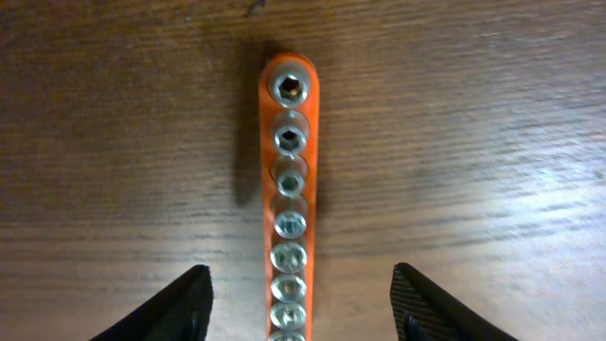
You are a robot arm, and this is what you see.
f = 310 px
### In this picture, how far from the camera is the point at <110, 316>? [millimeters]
~136mm.

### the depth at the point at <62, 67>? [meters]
~0.091m.

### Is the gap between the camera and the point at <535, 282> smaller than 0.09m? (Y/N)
N.

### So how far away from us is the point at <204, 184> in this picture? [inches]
~4.2in.

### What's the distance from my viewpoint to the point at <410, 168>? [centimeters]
~10.5cm.

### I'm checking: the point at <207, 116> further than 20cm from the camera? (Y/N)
N.

